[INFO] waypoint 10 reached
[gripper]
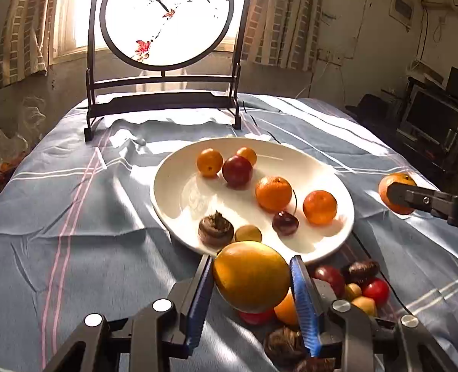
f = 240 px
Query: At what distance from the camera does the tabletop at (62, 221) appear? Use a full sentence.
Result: The camera is separated from the tabletop at (62, 221) by 24.0 centimetres.
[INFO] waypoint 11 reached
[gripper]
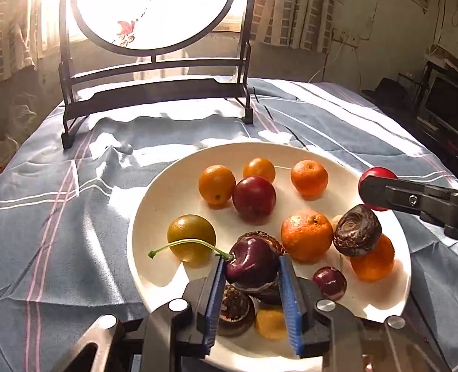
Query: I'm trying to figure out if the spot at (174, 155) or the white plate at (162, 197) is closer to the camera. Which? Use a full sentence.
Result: Comparing the spot at (174, 155) and the white plate at (162, 197), the smaller distance from the camera belongs to the white plate at (162, 197).
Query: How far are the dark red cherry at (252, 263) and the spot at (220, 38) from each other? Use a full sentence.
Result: The vector from the dark red cherry at (252, 263) to the spot at (220, 38) has a length of 111.8 centimetres.
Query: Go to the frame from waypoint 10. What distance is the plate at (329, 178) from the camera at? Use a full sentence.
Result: Seen from the camera, the plate at (329, 178) lies at a depth of 32.8 centimetres.
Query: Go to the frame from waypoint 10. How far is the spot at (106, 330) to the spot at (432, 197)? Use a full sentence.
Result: Taking depth into account, the spot at (106, 330) and the spot at (432, 197) are 20.4 centimetres apart.
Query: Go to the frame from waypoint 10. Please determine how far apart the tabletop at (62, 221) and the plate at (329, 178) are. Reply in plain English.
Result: Straight-line distance, the tabletop at (62, 221) to the plate at (329, 178): 37.5 centimetres.
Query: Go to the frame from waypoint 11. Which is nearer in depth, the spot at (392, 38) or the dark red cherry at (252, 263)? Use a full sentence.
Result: In the depth comparison of the spot at (392, 38) and the dark red cherry at (252, 263), the closer one is the dark red cherry at (252, 263).
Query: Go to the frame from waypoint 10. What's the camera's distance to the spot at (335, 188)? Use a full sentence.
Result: From the look of it, the spot at (335, 188) is 30.9 centimetres from the camera.
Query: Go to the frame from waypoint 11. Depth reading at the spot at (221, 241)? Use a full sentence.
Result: The spot at (221, 241) sits 20.7 centimetres from the camera.
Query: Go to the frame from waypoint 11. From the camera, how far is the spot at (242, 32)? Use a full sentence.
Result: Along the camera's viewing axis, the spot at (242, 32) is 37.7 centimetres out.
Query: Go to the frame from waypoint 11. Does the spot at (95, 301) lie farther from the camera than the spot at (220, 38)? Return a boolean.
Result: False
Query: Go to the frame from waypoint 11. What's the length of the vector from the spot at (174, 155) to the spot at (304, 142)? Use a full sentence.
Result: The actual distance between the spot at (174, 155) and the spot at (304, 142) is close to 21.2 centimetres.
